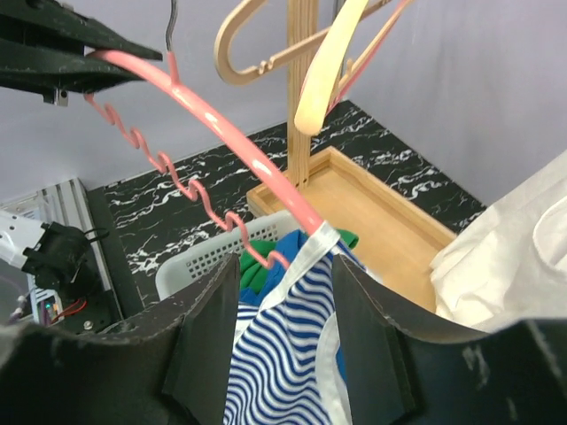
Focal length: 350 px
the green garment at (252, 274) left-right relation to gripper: Left
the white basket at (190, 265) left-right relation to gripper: Left
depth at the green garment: 0.535 m
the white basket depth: 0.555 m
